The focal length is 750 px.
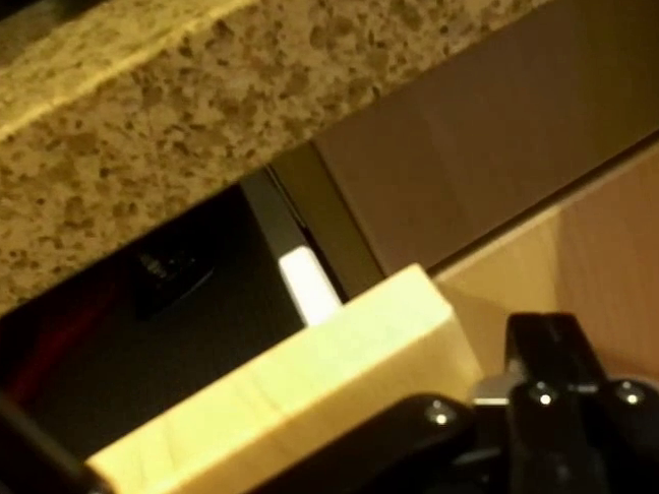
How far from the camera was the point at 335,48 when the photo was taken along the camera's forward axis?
0.629 ft

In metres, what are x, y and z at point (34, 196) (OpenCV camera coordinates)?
(-0.070, -0.012, 0.188)

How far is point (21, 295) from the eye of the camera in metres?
0.20

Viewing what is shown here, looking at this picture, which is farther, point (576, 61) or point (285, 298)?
point (285, 298)

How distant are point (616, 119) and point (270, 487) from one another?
219mm

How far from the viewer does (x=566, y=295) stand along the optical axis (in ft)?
1.00

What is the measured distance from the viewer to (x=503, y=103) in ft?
0.82

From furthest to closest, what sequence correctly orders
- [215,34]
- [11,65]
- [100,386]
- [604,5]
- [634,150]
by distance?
1. [100,386]
2. [634,150]
3. [604,5]
4. [11,65]
5. [215,34]

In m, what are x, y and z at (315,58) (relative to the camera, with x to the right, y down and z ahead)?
(-0.003, -0.047, 0.191)

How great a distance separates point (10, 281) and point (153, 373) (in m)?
0.12

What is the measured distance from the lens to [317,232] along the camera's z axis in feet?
0.90

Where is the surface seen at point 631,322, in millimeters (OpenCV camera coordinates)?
(138, 34, 327)

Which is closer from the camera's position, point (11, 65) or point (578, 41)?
point (11, 65)

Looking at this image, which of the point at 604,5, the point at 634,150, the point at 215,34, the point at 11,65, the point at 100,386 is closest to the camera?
the point at 215,34

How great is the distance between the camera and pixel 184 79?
0.607 ft

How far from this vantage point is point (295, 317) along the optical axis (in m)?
0.28

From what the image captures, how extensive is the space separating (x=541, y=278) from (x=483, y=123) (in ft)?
0.25

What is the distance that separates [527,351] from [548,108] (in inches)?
5.43

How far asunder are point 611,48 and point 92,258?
0.597 feet

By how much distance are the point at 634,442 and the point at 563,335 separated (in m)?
0.05

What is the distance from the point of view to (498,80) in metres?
0.25

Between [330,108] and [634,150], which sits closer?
[330,108]

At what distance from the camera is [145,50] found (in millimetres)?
180
